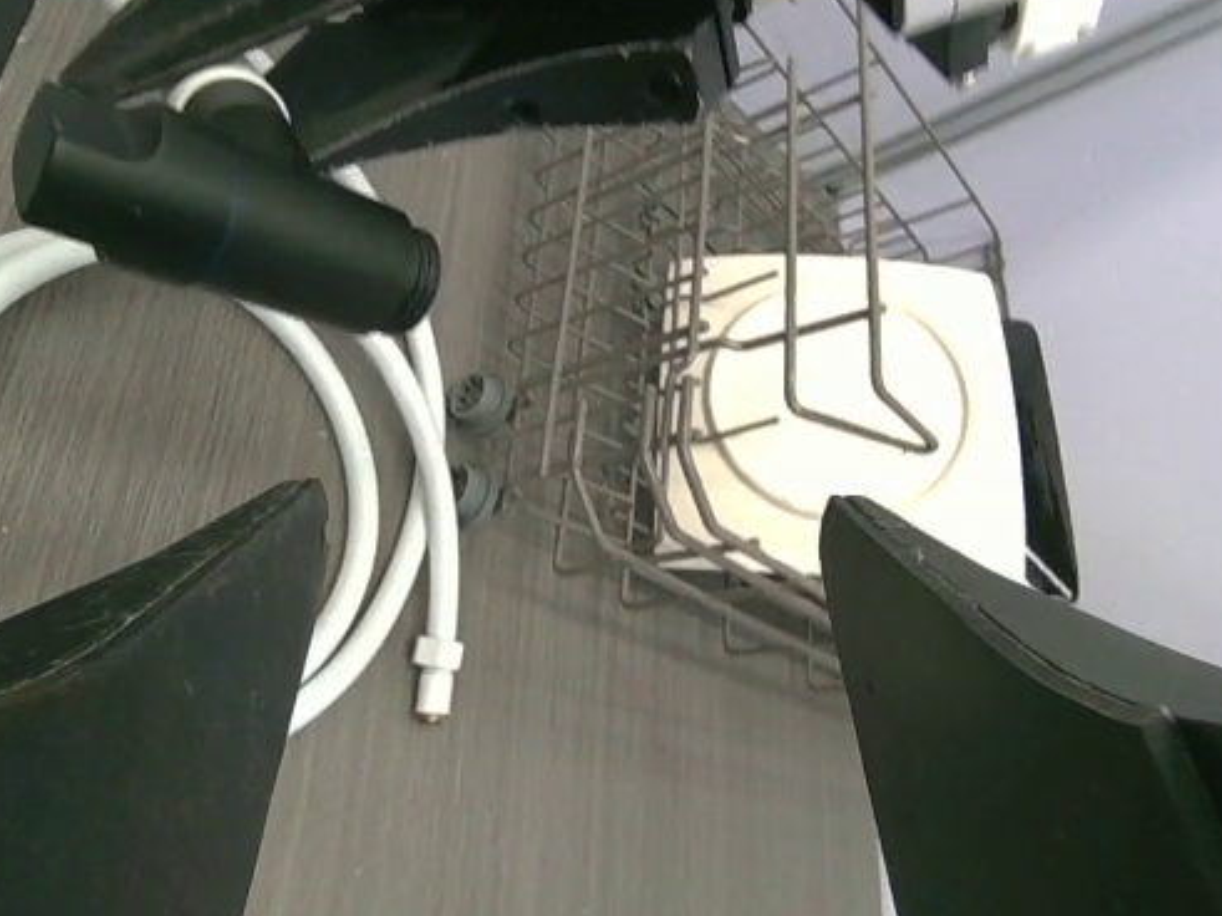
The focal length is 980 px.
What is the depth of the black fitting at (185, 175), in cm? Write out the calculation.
True size: about 6.3 cm
Edges: (21, 130), (436, 245)
Apparent size = sqrt((436 - 21)^2 + (245 - 130)^2) = 431 px
Distance = focal length * true size / apparent size = 980 * 6.3 / 431 = 14.3 cm
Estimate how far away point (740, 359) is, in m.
0.589
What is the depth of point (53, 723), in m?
0.077
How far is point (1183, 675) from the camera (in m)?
0.078
